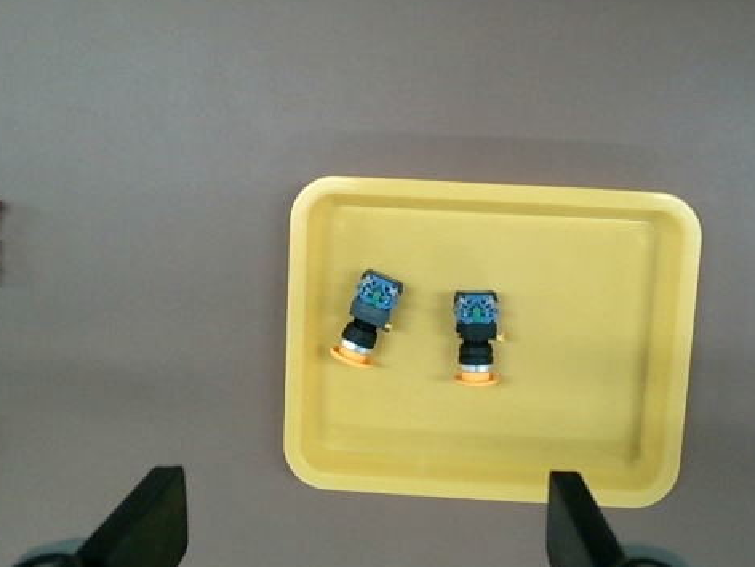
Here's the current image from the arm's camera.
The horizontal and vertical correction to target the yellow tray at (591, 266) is 164 mm to the right and 12 mm up.
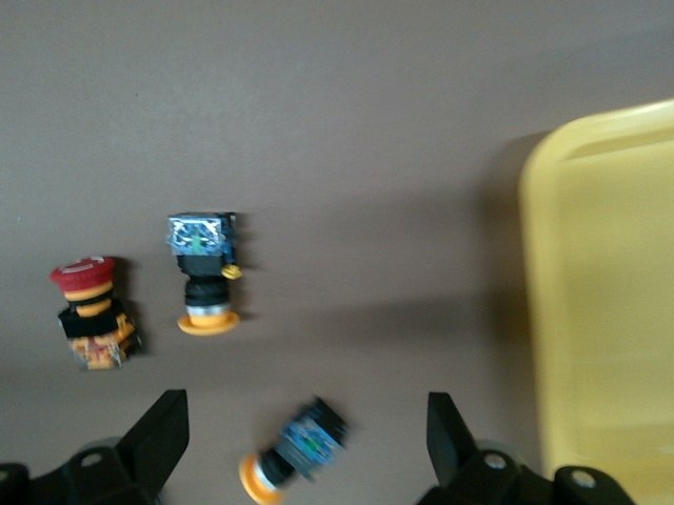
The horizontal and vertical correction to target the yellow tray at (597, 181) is 171 mm to the right and 94 mm up.
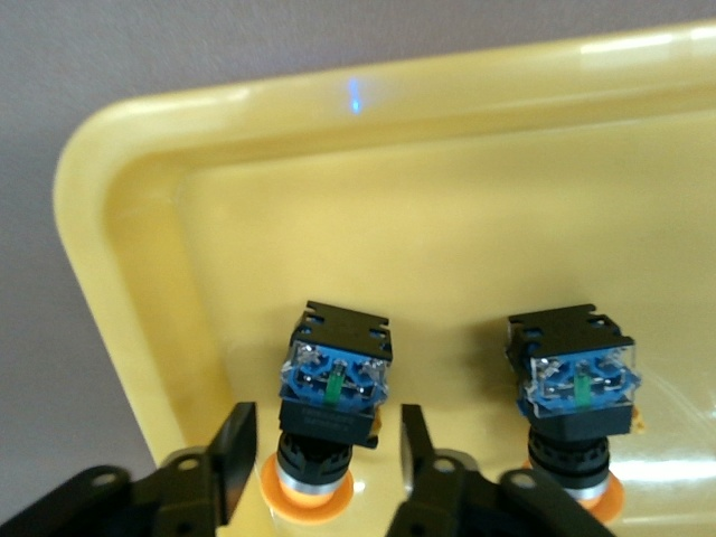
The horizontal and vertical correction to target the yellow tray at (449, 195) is 41 mm to the right and 87 mm up.
